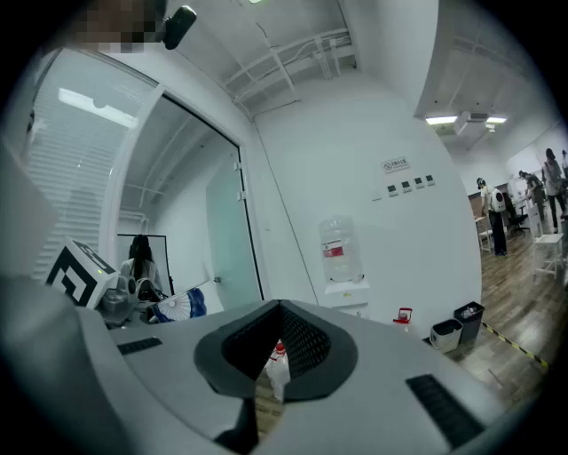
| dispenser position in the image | x=343, y=266 |
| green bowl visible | no |
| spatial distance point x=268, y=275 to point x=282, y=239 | 36.3 cm |
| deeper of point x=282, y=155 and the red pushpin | red pushpin not visible |
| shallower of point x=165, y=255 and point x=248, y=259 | point x=248, y=259 |
